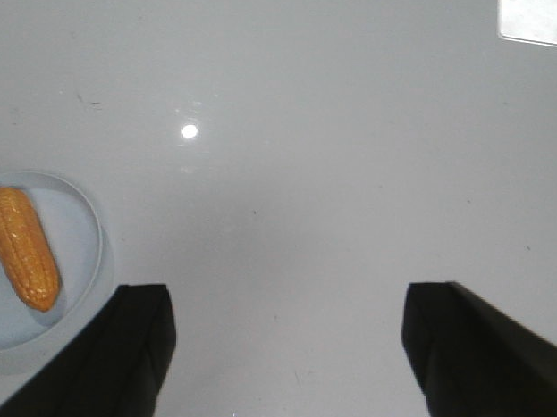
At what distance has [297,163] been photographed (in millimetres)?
504

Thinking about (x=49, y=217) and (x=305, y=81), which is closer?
(x=49, y=217)

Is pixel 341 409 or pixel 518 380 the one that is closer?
pixel 518 380

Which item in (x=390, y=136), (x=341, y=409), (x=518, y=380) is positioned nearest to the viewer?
(x=518, y=380)

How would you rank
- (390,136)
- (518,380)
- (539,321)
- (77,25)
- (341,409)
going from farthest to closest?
(77,25) → (390,136) → (539,321) → (341,409) → (518,380)

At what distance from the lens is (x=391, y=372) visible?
0.430 metres

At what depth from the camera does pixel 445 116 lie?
0.531 metres

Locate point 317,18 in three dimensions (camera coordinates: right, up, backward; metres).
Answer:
(0.052, 0.250, -0.575)

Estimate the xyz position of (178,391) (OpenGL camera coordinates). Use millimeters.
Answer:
(-94, -171, -419)

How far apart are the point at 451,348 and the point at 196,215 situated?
0.411 metres

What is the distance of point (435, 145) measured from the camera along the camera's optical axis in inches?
20.34

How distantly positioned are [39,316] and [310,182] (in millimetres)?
308

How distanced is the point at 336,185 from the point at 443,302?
40.0 cm

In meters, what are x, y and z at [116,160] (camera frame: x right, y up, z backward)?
(-0.183, 0.055, -0.499)

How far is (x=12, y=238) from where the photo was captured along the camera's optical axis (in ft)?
1.387

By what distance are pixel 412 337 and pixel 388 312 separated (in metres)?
0.365

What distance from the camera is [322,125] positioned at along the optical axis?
52.1 centimetres

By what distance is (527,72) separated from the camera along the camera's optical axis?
55.6cm

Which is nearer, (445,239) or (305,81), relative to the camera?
(445,239)

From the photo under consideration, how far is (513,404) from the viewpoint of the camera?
72 millimetres

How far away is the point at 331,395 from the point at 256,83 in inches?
14.11

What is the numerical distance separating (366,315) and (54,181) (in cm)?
36.4

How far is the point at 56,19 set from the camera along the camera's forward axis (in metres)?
0.563
